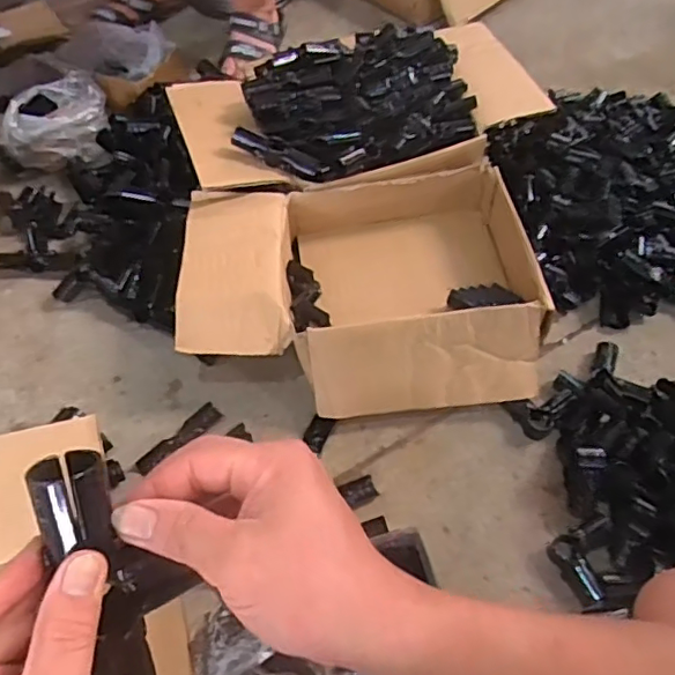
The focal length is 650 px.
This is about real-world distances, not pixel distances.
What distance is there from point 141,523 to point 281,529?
70mm

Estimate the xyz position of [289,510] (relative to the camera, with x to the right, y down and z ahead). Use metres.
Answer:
(-0.021, 0.075, 0.280)

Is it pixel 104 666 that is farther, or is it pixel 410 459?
pixel 410 459

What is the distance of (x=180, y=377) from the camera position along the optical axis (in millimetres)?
937

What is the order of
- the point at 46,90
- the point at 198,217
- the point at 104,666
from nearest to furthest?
the point at 104,666 < the point at 198,217 < the point at 46,90

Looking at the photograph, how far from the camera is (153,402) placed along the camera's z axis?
91.6 centimetres

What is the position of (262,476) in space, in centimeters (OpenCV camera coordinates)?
(-3.4, 6.3, 29.4)

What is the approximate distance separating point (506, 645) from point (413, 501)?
21.86 inches

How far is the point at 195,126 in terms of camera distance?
1007 millimetres

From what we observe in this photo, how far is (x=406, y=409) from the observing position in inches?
34.39

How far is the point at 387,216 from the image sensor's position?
0.995m

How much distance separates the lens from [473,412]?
0.893m

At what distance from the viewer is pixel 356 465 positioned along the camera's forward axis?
2.813ft

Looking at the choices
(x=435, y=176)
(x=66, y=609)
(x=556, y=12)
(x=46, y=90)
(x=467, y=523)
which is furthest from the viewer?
(x=556, y=12)

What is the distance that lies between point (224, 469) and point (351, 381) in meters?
0.541

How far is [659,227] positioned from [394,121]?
45.3 cm

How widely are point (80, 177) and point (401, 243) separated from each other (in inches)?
23.07

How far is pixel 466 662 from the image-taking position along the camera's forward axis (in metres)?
0.273

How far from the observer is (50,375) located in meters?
0.957

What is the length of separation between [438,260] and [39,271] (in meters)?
0.644

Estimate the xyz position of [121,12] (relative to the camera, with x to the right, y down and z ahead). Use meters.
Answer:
(-0.488, -0.737, 1.463)

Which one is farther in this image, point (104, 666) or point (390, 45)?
point (390, 45)

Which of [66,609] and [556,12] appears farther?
[556,12]
